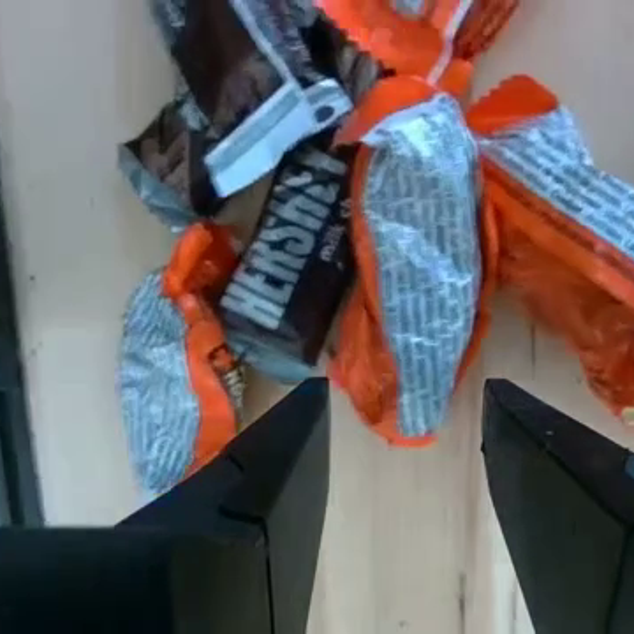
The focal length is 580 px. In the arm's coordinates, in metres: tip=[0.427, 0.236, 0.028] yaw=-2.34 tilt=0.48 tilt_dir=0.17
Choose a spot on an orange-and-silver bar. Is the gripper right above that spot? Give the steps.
Orange-and-silver bar: at (412, 284)
Going straight down, the gripper lands at: (426, 405)
Gap right in the image: about -0.002 m
Gap up in the image: about 0.023 m
Image right, in the arm's axes = (cos(yaw), sin(yaw)) = (cos(-2.34), sin(-2.34)) = (-0.696, -0.718)
Image up, in the arm's axes = (-sin(yaw), cos(yaw)) = (0.718, -0.696)
Move = gap right * image right + gap up * image up = -0.002 * (-0.696, -0.718) + 0.023 * (0.718, -0.696) = (0.018, -0.015) m
Target = tip + move = (0.427, 0.236) + (0.018, -0.015) = (0.445, 0.221) m
Distance to move = sqrt(0.018^2 + (-0.015)^2) = 0.023 m
Lined up (within 0.02 m)? 0.023 >= 0.02, so no
